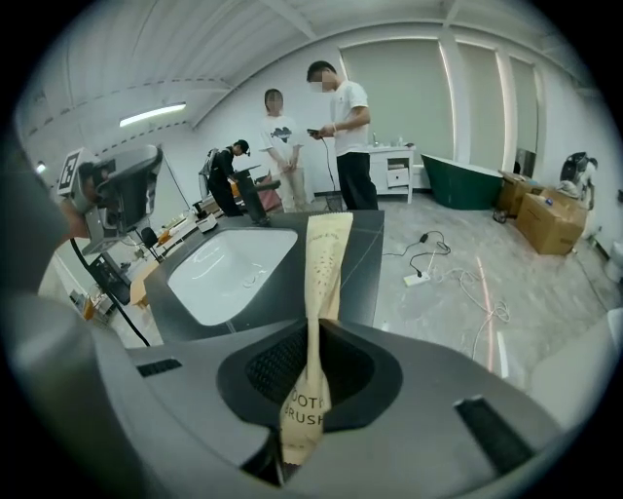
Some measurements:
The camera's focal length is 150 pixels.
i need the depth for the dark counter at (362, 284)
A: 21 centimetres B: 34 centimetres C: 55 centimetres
A

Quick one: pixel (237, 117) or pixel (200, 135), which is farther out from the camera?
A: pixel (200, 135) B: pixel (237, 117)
A

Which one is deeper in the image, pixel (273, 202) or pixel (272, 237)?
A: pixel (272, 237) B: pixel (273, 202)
B

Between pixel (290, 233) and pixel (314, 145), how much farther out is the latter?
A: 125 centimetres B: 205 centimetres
B

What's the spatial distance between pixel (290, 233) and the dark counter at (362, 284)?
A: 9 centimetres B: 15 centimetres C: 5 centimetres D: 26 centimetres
D

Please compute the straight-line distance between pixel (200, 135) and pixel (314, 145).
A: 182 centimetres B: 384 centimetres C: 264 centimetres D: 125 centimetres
B

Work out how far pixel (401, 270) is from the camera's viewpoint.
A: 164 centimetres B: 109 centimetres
B

